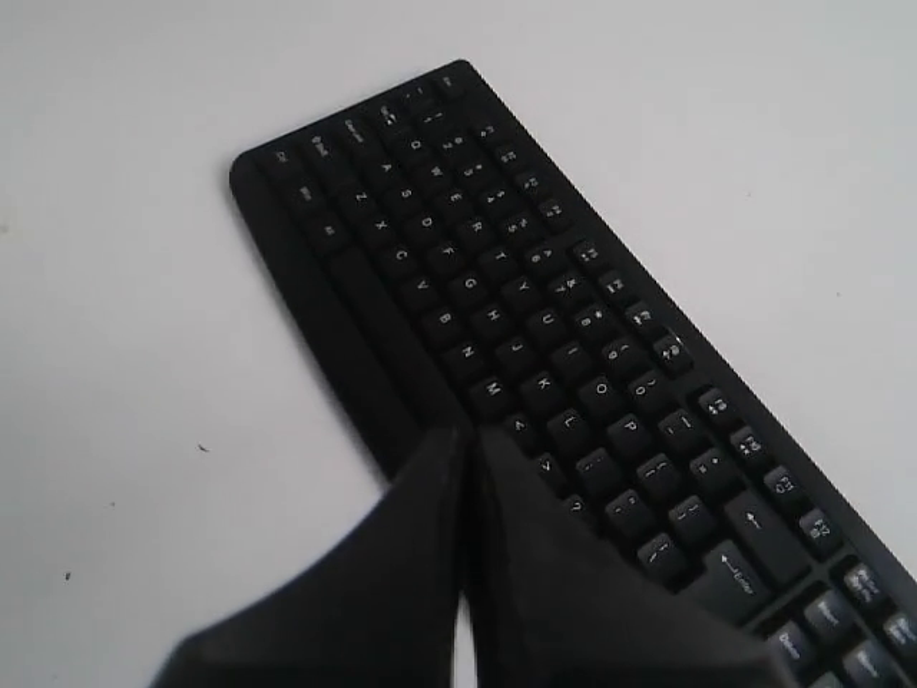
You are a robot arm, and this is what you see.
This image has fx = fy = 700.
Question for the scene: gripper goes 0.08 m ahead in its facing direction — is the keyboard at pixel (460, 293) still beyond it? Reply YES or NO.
YES
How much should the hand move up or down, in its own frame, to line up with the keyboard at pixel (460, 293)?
0.025 m down
